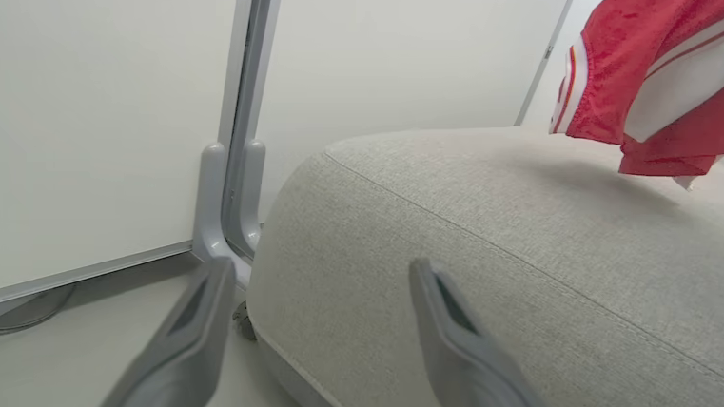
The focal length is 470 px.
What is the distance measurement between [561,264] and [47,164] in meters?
0.533

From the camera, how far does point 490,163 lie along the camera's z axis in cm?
46.3

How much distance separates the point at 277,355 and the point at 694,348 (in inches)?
14.98

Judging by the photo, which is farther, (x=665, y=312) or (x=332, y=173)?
(x=332, y=173)

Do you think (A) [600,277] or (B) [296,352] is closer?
(A) [600,277]

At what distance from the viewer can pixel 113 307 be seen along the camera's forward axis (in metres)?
0.650

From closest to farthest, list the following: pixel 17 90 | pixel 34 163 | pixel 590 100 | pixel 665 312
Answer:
pixel 665 312, pixel 590 100, pixel 17 90, pixel 34 163

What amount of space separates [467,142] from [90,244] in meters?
0.492

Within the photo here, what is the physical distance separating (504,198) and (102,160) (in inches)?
18.40

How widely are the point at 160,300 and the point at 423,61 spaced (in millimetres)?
690

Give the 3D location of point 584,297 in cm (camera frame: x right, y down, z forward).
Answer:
(15.0, 6.3, 31.6)

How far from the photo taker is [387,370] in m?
0.392

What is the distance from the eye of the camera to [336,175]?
45.0 cm

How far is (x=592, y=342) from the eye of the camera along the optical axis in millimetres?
300

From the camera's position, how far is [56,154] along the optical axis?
0.509 meters

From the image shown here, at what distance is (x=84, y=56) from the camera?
49.1 centimetres

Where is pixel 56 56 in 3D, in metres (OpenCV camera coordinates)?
(-0.316, -0.153, 0.469)

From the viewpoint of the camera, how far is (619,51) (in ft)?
1.338

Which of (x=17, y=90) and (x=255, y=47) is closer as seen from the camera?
(x=17, y=90)

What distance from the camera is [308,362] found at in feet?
1.511

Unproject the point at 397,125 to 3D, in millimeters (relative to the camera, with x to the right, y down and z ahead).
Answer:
(76, -168, 1033)

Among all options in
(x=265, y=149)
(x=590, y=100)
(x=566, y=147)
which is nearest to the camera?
(x=590, y=100)

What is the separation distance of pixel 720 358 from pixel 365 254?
0.251 m
